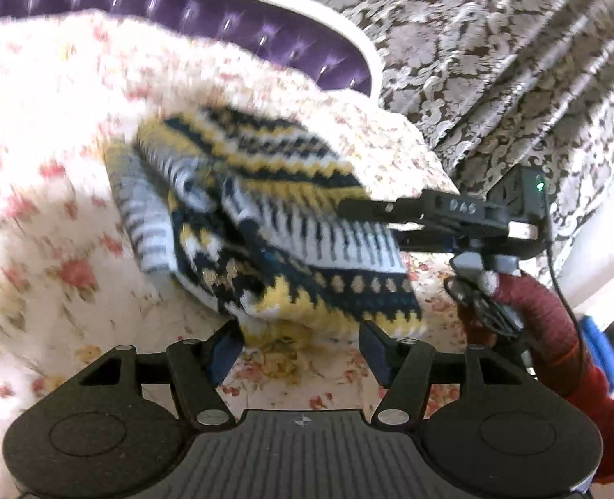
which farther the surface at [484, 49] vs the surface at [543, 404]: surface at [484, 49]
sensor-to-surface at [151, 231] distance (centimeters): 16.5
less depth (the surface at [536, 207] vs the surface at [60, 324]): surface at [60, 324]
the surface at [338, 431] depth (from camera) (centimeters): 5.5
